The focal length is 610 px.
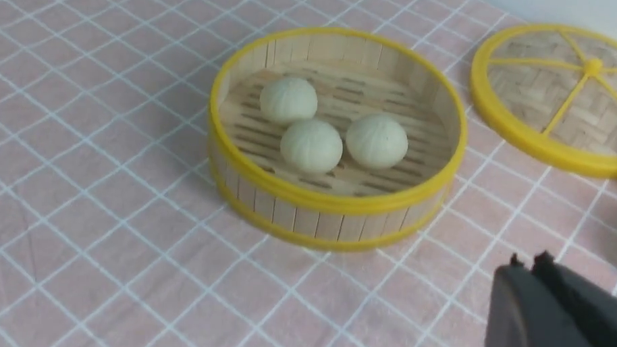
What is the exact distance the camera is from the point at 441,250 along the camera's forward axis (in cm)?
52.7

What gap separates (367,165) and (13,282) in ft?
0.959

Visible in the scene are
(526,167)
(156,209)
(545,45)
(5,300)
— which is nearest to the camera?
(5,300)

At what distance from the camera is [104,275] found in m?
0.473

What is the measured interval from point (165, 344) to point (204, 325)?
3.1 centimetres

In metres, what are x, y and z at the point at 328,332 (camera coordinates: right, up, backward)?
(0.015, -0.120, -0.464)

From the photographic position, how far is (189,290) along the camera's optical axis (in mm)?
473

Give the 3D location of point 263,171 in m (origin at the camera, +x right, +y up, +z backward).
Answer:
(-0.035, 0.001, -0.470)

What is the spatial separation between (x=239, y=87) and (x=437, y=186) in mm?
201

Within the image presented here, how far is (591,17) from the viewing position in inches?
28.81

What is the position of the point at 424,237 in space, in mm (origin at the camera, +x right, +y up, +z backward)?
(100, -55, -534)

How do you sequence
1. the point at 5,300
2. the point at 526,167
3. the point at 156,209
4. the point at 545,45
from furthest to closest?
the point at 545,45 > the point at 526,167 > the point at 156,209 > the point at 5,300

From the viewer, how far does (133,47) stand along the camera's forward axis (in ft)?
2.154

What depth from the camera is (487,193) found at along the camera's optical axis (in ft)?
1.891

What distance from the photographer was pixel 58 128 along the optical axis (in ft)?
1.863

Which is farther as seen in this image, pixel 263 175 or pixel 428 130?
pixel 428 130

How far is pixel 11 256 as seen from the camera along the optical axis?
47.5cm

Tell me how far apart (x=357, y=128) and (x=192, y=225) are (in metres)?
0.161

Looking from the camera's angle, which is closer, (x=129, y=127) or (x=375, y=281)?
(x=375, y=281)

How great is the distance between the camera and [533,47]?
69.0cm

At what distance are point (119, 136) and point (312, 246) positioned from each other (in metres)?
0.213

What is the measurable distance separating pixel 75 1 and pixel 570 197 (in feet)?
1.887
